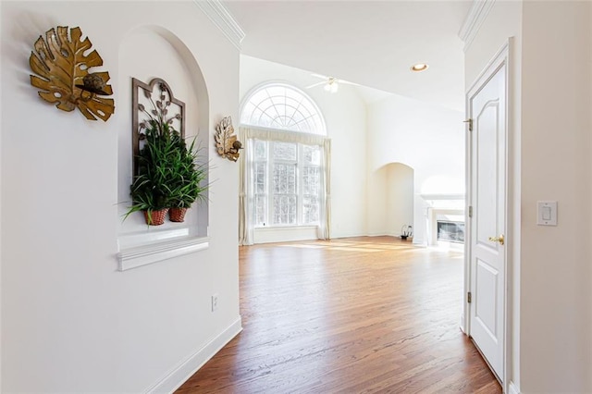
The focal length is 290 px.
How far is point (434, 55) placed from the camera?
2.90 metres

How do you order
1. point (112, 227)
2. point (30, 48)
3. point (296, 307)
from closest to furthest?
point (30, 48) < point (112, 227) < point (296, 307)

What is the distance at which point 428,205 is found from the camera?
7254 mm

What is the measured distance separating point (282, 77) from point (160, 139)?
6579 mm

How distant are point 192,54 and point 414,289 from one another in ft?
11.7

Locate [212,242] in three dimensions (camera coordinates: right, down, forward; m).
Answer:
(-0.62, 0.34, 2.17)

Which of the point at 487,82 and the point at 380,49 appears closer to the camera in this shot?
the point at 487,82

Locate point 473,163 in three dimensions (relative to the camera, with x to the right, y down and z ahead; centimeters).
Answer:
(142, -27, 235)

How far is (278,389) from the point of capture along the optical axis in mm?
1778

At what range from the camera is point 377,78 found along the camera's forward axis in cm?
354

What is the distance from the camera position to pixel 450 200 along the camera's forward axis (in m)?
6.87

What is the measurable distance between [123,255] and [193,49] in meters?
1.38

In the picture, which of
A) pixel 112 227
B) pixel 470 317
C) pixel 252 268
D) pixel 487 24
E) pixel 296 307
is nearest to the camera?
pixel 112 227

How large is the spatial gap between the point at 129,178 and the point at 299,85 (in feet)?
22.9

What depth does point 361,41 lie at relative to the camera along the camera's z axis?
8.70 ft

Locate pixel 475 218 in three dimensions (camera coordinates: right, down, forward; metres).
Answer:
(1.40, 0.17, 2.28)

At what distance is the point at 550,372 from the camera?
1.50 metres

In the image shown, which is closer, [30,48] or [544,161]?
[30,48]

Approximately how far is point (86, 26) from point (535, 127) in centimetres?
217

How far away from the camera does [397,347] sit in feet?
7.48

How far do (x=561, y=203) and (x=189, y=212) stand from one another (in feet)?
7.02

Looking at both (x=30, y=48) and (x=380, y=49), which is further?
(x=380, y=49)

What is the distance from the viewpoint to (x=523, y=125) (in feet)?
5.09
